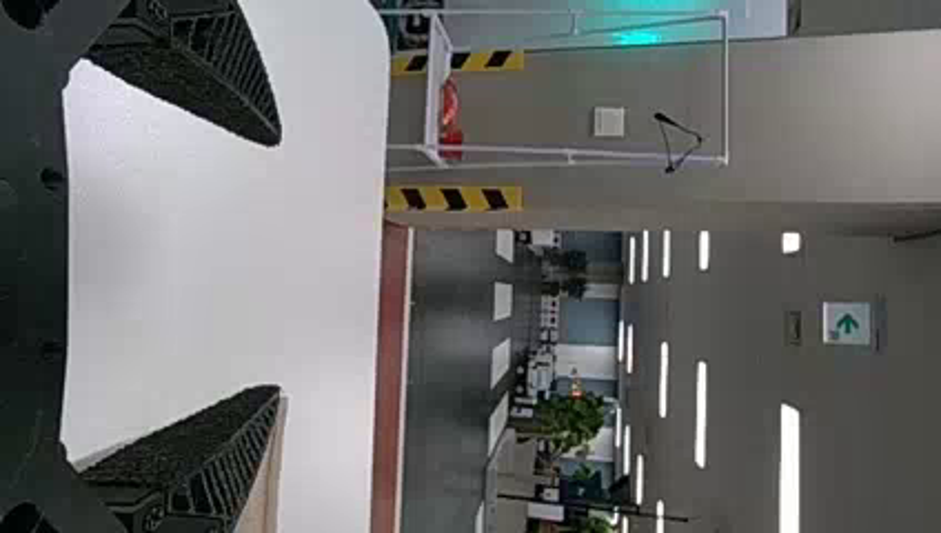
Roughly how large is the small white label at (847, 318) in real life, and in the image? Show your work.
True span: about 22.0 cm
Opposite edges: (847, 303), (847, 343)
Span in pixels = 343 - 303 = 40 px
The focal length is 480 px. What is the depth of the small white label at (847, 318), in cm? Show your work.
Depth = focal length * true span / span in pixels = 480 * 22.0 / 40 = 264.0 cm
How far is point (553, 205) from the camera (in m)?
2.101
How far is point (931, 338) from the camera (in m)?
2.245
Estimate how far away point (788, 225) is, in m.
2.309
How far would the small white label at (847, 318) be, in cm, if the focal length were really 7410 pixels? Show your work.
Depth = focal length * true span / span in pixels = 7410 * 22.0 / 40 = 4075.5 cm
